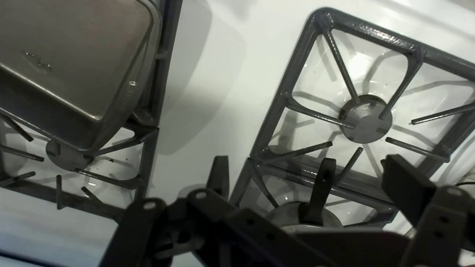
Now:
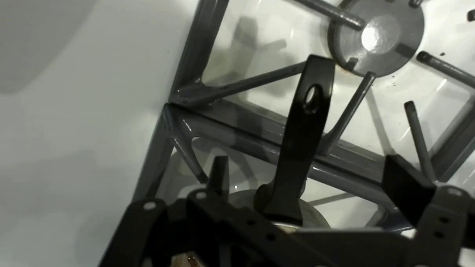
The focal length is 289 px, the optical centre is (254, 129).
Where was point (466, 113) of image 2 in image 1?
[426, 156]
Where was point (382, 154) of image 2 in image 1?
[375, 176]
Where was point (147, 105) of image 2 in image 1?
[236, 158]
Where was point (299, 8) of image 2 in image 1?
[322, 104]
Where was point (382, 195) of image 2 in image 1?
[375, 202]
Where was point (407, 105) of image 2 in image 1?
[382, 161]
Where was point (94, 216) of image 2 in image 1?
hidden
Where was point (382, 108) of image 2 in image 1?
[374, 152]
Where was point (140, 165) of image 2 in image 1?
[232, 186]
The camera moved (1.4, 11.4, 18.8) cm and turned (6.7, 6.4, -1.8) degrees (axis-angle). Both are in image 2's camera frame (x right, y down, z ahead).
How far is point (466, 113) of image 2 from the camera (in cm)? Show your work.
Same point in image 1: (426, 156)
Lens distortion: small
Without the rotation = (426, 156) rotated by (-6.7, -6.4, 1.8) degrees = (386, 193)
Disparity in x = 386 − 466 = -80 px
Pixels from centre = 386 − 254 = 132 px
Depth = (focal length × move right − pixels from centre × move ahead) / disparity = (289 × 1.4 − 132 × 18.8) / (-80) = (404.6 − 2481.6) / (-80) = -2077 / (-80) = 26.0 cm
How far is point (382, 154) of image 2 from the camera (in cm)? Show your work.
Same point in image 1: (375, 176)
Lens distortion: small
Without the rotation = (375, 176) rotated by (-6.7, -6.4, 1.8) degrees = (339, 212)
Disparity in y = 212 − 154 = 58 px
Pixels from centre = 212 − 129 = 83 px
Depth = (focal length × move down − pixels from centre × move ahead) / disparity = (289 × 11.4 − 83 × 18.8) / 58 = (3294.6 − 1560.4) / 58 = 1734.2 / 58 = 29.9 cm
